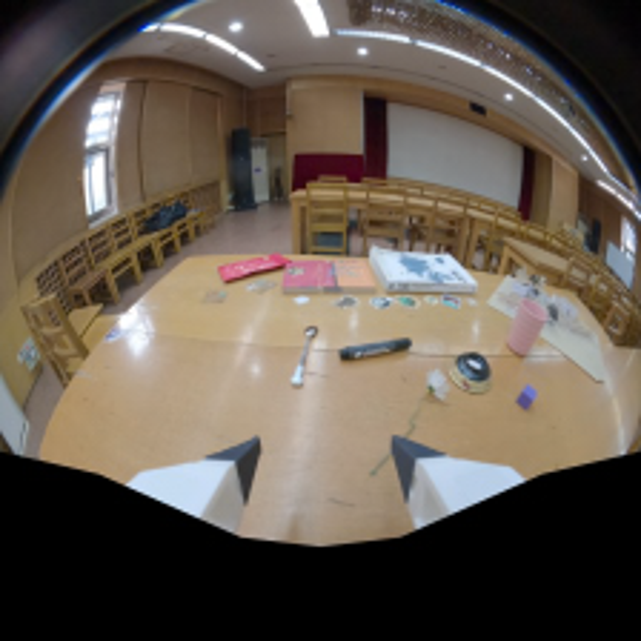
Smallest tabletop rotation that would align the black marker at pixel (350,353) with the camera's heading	79°
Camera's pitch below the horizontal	36°
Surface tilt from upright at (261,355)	90°
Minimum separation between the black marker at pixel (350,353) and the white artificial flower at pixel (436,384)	8.6 centimeters
